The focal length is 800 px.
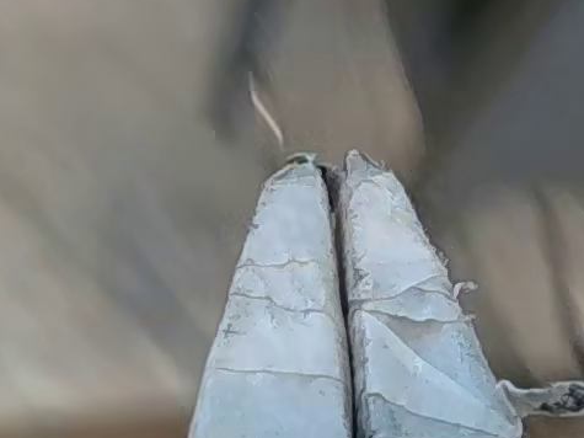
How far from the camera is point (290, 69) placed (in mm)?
1142

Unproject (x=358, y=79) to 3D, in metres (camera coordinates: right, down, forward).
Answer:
(0.093, -0.203, 1.165)

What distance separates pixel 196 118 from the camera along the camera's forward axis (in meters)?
1.066

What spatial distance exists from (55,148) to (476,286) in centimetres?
57.3

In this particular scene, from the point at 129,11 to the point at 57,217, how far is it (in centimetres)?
34.2

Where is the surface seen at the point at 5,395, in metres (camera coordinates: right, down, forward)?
(-0.310, 0.190, 0.840)

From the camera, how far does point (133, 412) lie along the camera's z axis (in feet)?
2.842

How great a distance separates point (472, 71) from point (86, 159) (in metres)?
0.711

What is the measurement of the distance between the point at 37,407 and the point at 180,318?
0.620 feet

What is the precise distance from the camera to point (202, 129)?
1.060 m

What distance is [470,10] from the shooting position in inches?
18.20

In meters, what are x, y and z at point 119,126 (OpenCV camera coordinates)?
(-0.227, -0.121, 1.030)

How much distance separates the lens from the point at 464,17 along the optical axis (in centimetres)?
45.8

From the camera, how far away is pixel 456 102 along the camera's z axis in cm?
39.1

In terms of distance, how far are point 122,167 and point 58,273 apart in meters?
0.166

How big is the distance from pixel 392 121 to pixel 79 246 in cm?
48.0

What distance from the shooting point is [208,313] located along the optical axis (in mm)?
949

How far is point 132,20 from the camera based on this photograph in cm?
111.6
